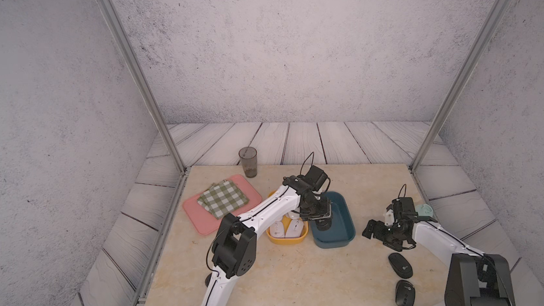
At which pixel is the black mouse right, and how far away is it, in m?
(405, 291), 0.824 m
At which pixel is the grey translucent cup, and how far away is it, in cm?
(248, 155), 118.0 cm
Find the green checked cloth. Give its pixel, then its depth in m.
(213, 200), 1.094 m
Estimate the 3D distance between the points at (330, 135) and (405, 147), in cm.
37.7
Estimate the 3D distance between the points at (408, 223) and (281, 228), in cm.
47.5
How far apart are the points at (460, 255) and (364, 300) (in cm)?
44.1
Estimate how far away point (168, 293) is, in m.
0.849
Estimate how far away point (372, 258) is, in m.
0.924
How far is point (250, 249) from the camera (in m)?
0.547
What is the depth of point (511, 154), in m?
0.732
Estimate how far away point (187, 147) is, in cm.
118.5
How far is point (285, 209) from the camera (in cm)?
63.9
